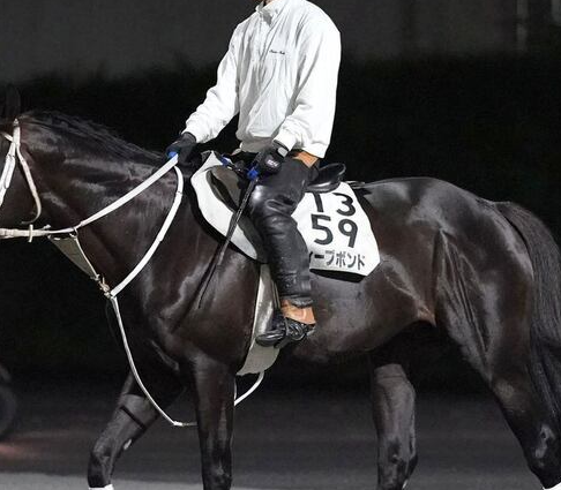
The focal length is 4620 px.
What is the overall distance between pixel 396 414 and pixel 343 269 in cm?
117

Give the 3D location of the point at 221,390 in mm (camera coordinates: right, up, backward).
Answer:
(-243, -595, -18890)

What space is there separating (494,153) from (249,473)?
1787 cm

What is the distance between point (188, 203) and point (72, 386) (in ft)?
108

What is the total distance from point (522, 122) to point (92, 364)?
9407 mm

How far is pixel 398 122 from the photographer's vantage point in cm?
5082

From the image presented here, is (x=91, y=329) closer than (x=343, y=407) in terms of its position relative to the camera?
No

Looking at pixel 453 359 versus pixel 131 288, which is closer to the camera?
pixel 131 288

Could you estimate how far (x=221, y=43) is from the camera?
206 ft

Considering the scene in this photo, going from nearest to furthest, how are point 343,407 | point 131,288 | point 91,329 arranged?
point 131,288 < point 343,407 < point 91,329

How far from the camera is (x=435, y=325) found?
20.7 m

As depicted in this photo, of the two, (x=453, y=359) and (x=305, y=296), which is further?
(x=453, y=359)

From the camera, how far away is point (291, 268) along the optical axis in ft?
62.3

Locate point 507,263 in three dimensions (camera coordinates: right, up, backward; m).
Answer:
(1.02, -0.08, -20.79)

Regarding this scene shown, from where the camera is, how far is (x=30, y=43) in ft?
220

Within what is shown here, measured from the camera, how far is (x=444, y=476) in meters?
31.2

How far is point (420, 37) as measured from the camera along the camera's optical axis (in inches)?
2299

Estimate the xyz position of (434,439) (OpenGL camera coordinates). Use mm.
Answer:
(1247, -1579, -37383)

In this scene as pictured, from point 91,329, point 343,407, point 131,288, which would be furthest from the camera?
point 91,329

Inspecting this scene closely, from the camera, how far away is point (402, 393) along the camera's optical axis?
2080cm

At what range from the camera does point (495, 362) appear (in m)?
20.4

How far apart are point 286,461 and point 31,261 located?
2451 cm

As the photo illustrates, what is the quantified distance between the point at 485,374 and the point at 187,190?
5.86ft
